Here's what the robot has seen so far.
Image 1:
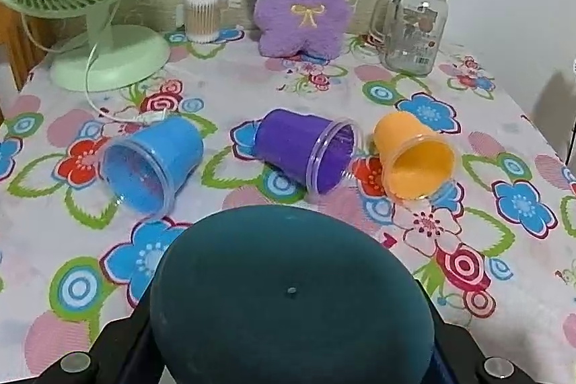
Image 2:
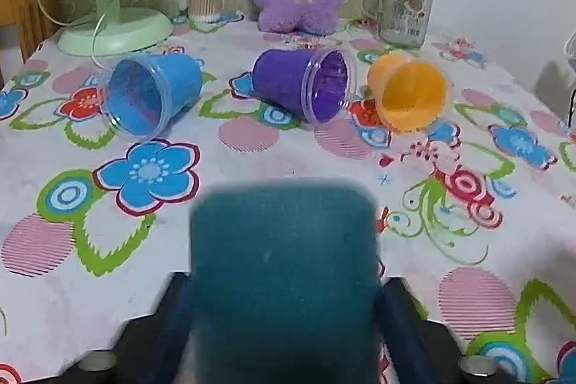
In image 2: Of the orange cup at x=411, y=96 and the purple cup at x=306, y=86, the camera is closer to the purple cup.
